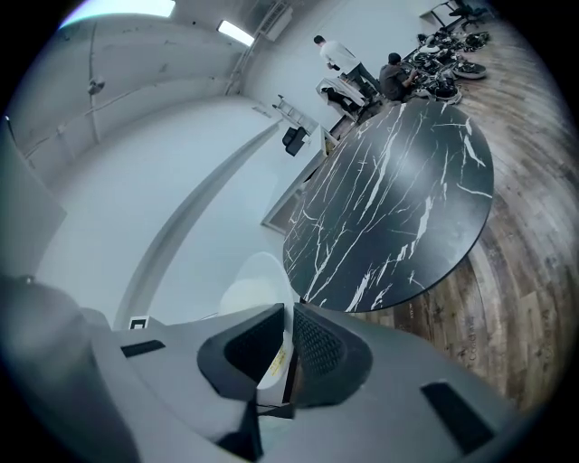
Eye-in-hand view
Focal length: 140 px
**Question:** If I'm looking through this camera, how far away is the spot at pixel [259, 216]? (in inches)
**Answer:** Somewhere near 60.5 inches.

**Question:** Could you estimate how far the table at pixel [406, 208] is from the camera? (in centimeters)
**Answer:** 20.7 centimeters.

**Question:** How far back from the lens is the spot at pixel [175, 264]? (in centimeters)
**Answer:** Maybe 87.3 centimeters.

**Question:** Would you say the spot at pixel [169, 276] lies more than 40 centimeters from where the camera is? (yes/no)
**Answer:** Yes

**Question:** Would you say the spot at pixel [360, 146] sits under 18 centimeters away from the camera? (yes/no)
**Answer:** No

